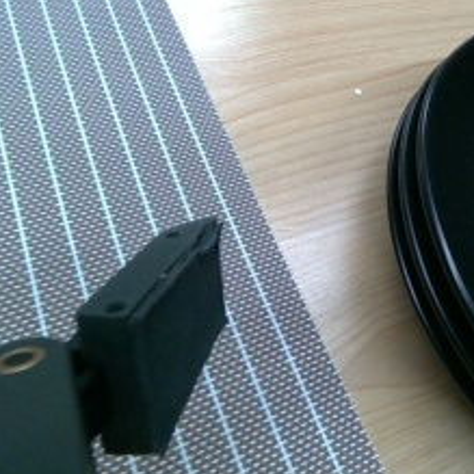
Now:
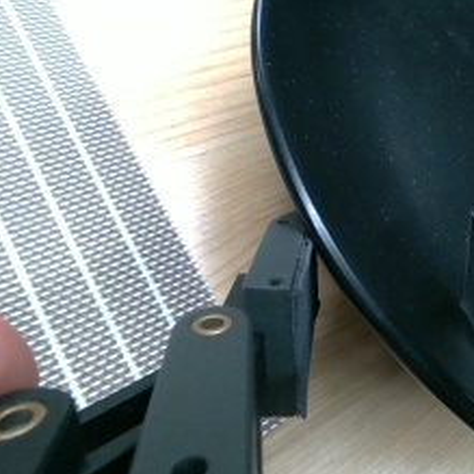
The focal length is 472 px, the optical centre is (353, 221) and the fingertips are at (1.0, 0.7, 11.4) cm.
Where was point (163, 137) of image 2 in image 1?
[290, 223]
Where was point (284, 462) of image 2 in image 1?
out of view
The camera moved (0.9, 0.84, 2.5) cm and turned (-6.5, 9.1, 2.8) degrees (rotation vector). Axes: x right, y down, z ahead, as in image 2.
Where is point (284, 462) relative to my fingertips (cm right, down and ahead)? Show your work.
Same point in image 1: out of view, so can't triangulate
Estimated depth ~ 12.1 cm
Right of the camera = (x - centre x) * depth / focal length = (284 - 353) * 12.1 / 472 = -1.8 cm
Down from the camera = (y - centre y) * depth / focal length = (462 - 221) * 12.1 / 472 = 6.2 cm
Offset = (right, down, depth) - fingertips = (-1.8, 6.2, 12.1) - (1.0, 0.7, 11.4) = (-2.8, 5.5, 0.7) cm
Between the fingers? no
